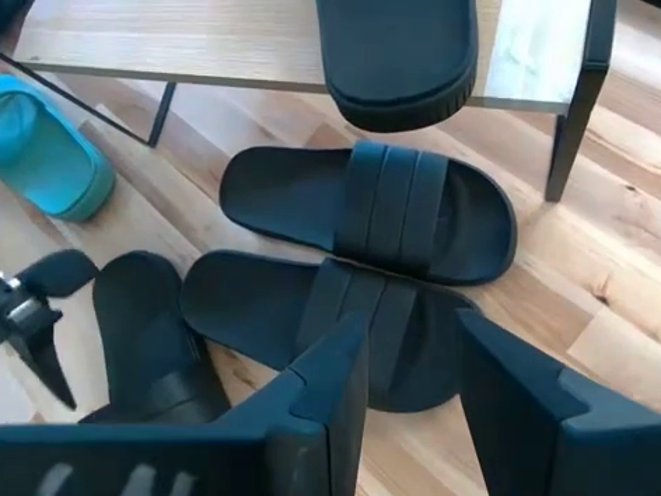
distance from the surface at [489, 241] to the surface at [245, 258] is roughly 0.205 m
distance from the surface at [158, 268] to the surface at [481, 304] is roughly 0.293 m
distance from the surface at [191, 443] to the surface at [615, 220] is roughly 0.369 m
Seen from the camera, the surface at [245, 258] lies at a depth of 0.402 m.
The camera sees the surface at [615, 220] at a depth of 0.324 m.
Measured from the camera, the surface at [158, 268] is 0.438 m away.
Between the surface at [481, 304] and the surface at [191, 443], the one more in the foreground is the surface at [191, 443].
